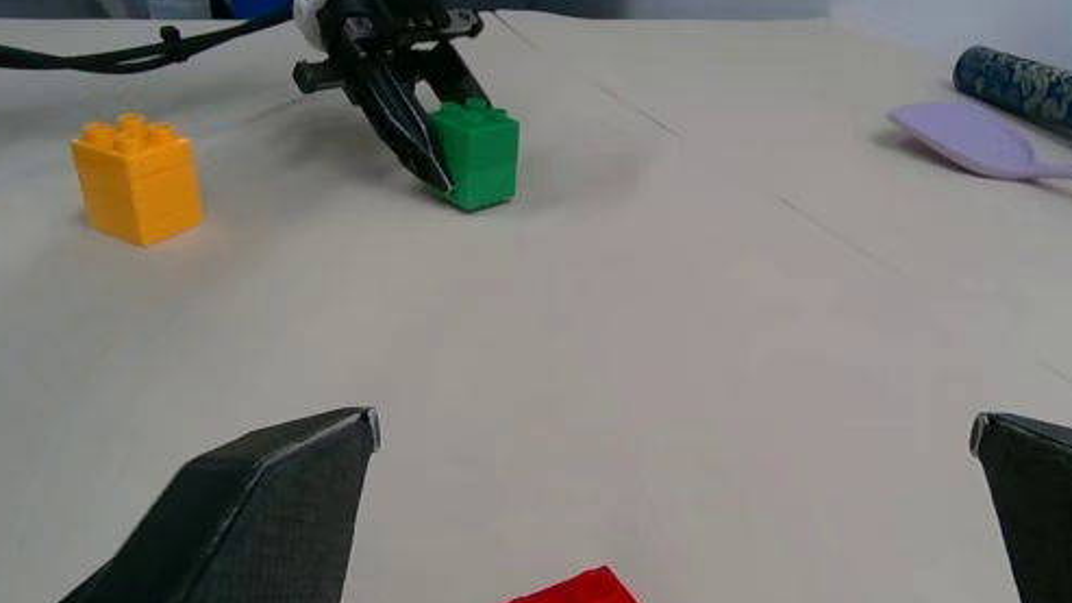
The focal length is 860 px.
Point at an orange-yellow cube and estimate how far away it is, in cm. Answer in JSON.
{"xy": [135, 166], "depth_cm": 31.7}
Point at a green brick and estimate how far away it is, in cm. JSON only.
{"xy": [477, 133], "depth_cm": 37.5}
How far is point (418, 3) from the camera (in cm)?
38.6
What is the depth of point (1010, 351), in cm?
34.4
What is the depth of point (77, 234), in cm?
33.3
